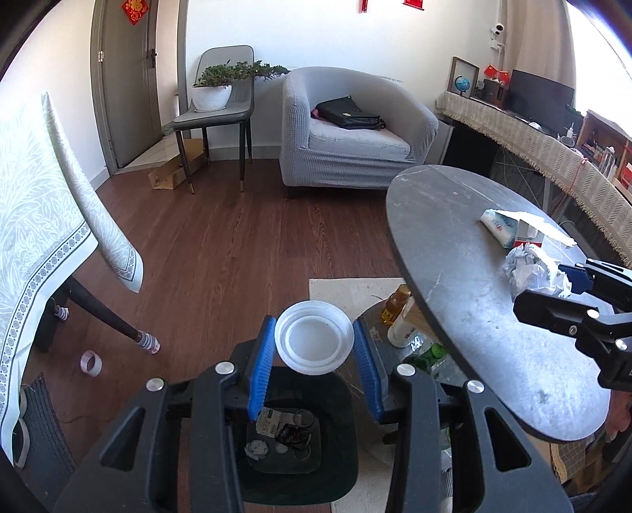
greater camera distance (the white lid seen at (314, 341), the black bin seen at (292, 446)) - the black bin
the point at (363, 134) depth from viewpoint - 979 millimeters
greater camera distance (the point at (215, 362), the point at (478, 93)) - the point at (478, 93)
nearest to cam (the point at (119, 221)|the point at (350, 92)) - the point at (119, 221)
